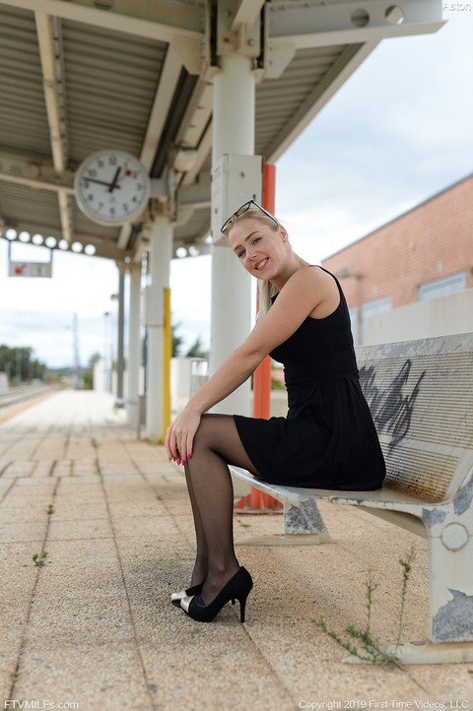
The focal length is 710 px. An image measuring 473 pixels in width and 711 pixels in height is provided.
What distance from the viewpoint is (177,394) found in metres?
17.4

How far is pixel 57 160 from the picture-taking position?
9797 mm

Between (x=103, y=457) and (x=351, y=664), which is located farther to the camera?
(x=103, y=457)

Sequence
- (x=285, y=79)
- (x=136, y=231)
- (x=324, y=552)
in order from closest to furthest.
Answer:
(x=324, y=552)
(x=285, y=79)
(x=136, y=231)

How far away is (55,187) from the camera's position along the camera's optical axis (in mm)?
10219

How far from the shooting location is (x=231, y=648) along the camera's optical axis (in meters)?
2.24

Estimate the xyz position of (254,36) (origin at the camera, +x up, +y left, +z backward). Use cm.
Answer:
(234, -13, -525)

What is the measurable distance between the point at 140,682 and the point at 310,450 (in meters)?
0.94

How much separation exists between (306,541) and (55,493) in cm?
245

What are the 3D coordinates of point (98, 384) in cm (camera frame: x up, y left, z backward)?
(-226, 1078, -5569)

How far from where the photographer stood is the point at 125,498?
523 centimetres

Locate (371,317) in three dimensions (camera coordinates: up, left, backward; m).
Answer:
(0.37, -1.31, -6.98)

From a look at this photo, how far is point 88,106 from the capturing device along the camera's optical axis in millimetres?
8469

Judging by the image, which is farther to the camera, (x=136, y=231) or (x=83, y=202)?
(x=136, y=231)

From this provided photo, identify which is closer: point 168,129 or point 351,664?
point 351,664

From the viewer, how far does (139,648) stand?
224cm

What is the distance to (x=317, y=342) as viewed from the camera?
103 inches

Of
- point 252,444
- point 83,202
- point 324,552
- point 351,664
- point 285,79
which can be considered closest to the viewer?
point 351,664

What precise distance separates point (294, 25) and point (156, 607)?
174 inches

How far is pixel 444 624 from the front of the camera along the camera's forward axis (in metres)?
2.15

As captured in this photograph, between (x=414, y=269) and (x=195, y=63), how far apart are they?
16911mm

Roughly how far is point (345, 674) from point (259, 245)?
4.97 feet

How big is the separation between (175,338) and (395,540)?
182 feet
